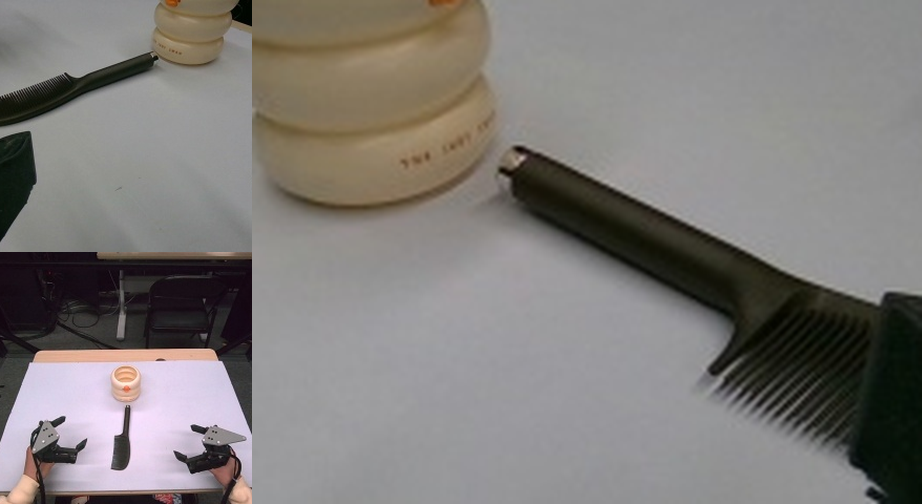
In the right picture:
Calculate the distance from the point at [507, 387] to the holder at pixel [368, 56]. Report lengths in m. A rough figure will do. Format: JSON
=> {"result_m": 0.13}
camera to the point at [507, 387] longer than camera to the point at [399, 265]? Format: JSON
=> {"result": false}
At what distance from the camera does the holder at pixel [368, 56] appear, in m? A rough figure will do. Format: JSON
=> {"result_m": 0.26}
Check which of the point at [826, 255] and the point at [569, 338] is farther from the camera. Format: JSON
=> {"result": "point at [826, 255]"}
